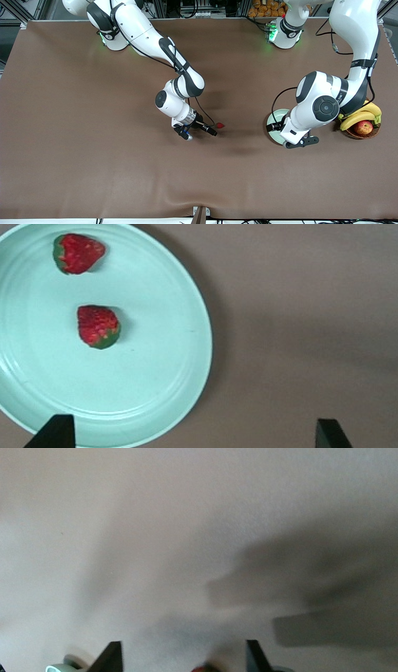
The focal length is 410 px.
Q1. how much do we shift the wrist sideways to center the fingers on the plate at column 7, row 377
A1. Laterally, the plate at column 7, row 377 lies away from the gripper tips by 7 in left.

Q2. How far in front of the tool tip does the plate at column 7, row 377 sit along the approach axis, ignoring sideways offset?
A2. Looking down the gripper's axis, the fingertips are behind the plate at column 7, row 377 by 7 in.

